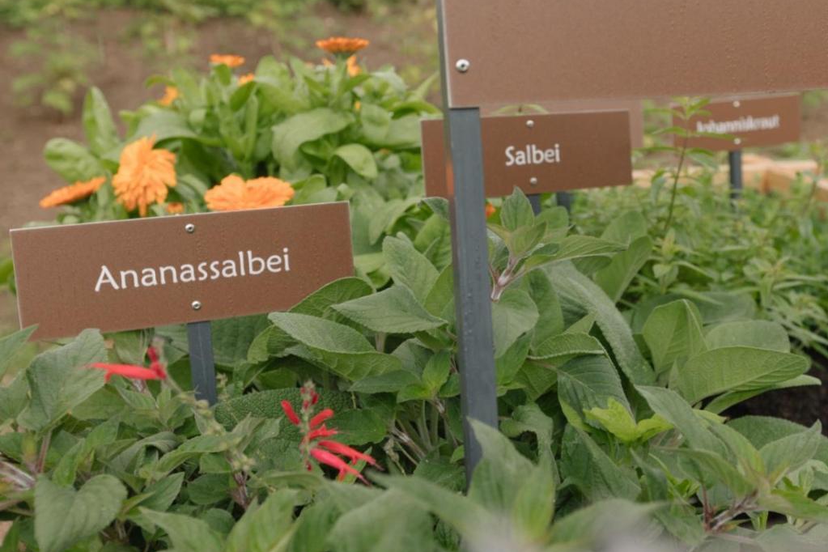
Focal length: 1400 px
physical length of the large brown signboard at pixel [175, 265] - 0.200 metres.
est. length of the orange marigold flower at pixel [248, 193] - 0.064 metres.
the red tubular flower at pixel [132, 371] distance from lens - 0.693 metres.
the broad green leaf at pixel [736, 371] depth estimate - 0.819 metres.
